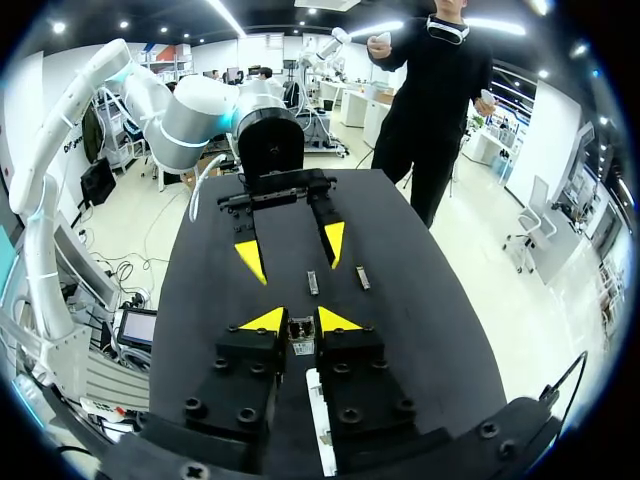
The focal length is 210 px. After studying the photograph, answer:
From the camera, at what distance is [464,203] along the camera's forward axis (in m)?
2.047

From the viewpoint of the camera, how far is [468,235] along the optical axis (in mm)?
1660

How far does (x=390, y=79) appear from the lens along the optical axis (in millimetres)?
3971

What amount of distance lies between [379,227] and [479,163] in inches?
181.67

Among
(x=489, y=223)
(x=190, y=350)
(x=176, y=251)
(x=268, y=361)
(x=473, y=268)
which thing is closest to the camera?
(x=268, y=361)

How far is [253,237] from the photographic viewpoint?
0.191 m

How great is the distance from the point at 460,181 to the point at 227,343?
336.2cm

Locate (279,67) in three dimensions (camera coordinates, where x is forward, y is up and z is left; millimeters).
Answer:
(4184, 4303, 749)

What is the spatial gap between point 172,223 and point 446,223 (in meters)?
2.564

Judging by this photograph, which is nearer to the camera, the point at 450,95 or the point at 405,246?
the point at 405,246

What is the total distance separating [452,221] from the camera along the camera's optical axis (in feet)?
5.881

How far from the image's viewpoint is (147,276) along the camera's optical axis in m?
1.198

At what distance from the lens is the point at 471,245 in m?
1.568

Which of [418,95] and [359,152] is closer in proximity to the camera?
[418,95]

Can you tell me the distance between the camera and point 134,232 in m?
1.493

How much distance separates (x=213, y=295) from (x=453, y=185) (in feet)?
9.856

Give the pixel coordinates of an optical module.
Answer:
(301, 332)

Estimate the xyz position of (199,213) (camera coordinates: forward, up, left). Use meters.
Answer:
(0.539, 0.057, 0.307)
